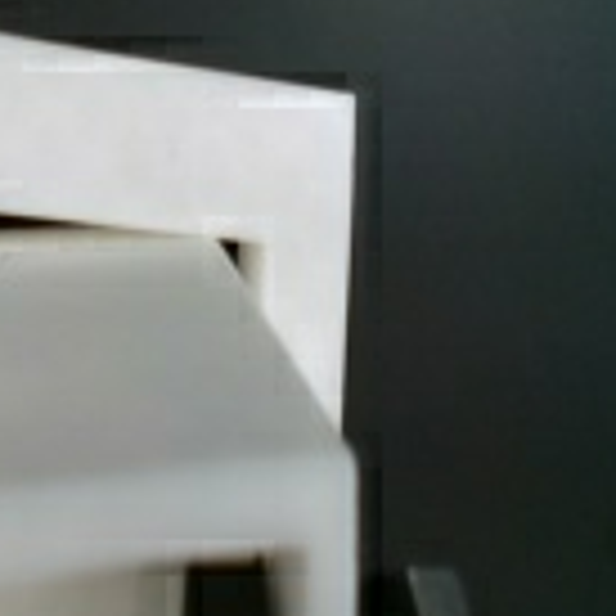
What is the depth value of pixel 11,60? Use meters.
About 0.136 meters from the camera.
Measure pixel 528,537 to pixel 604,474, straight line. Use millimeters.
That's roughly 26 millimeters.
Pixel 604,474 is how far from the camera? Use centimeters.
Somewhere near 22.2 centimeters.
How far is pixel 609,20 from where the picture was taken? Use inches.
Estimated at 8.2 inches.
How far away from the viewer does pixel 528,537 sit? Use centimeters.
Pixel 528,537 sits about 21.7 centimeters away.
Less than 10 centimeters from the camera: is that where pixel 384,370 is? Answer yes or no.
no
